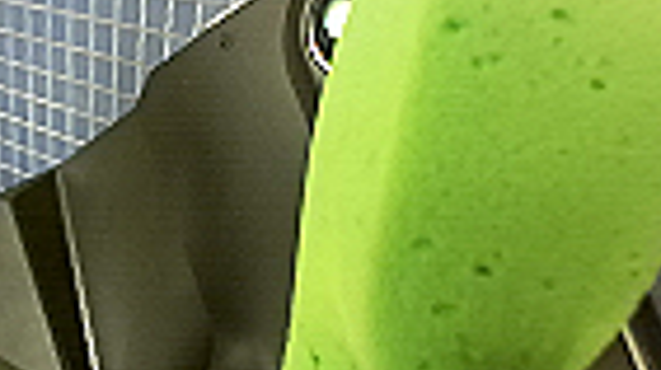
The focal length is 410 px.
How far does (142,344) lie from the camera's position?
0.341 meters

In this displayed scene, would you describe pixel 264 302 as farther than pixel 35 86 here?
No

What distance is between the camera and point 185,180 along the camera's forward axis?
0.274 m

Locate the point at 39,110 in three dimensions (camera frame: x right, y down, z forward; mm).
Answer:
(-524, -135, 746)

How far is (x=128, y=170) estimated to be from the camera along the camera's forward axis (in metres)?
0.357

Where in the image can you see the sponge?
(503, 189)

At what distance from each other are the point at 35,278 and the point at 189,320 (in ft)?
0.566

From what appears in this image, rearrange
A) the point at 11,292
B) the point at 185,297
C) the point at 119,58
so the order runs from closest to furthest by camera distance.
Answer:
the point at 185,297 → the point at 11,292 → the point at 119,58

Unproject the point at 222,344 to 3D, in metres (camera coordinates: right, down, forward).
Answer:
(-0.070, 0.104, 0.263)

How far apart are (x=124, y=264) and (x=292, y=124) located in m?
0.231

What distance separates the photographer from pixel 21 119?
77.1cm

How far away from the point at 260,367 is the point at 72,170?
287 millimetres

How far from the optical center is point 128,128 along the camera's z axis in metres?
0.359

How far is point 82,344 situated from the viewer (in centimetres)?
37.6

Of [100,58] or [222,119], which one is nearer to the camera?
[222,119]

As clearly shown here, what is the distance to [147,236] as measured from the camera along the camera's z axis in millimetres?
340

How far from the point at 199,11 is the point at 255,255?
0.455 meters

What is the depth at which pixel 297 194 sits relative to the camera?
0.230 m
